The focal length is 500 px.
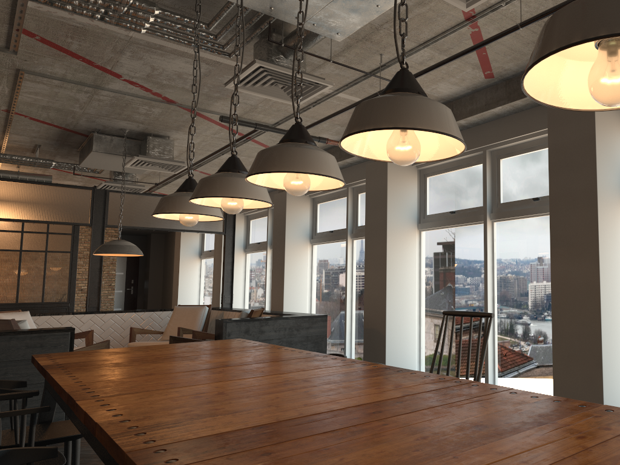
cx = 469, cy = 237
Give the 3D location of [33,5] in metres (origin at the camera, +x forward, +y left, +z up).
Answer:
(3.46, 3.00, 1.59)

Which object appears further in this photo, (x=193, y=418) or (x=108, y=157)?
(x=108, y=157)

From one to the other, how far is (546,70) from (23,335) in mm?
4922

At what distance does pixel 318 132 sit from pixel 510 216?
9.36 feet

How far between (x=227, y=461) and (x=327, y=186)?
1.21 metres

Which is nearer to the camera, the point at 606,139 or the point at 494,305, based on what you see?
the point at 606,139

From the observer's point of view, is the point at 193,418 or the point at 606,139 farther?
the point at 606,139

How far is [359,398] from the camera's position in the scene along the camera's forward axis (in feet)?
5.48

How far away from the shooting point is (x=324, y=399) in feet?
5.44

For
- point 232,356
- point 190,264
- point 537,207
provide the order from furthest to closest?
point 190,264 > point 537,207 > point 232,356

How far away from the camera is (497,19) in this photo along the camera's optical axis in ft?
12.1

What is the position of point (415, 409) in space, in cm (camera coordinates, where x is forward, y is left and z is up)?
(152, 16, -52)

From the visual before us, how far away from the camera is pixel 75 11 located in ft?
10.3

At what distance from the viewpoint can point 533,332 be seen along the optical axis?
4956 millimetres

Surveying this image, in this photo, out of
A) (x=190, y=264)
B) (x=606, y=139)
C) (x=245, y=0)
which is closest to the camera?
(x=245, y=0)

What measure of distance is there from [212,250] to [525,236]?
933cm

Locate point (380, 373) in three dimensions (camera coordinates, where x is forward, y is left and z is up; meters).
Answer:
(2.16, 0.38, -0.58)

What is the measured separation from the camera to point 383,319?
5829 mm

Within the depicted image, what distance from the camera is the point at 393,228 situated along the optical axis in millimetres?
5963

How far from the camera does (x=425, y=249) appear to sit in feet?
20.4

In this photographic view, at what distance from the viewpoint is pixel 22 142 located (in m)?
6.70

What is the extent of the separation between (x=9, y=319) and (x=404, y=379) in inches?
173

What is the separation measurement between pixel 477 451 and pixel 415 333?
5.03 m
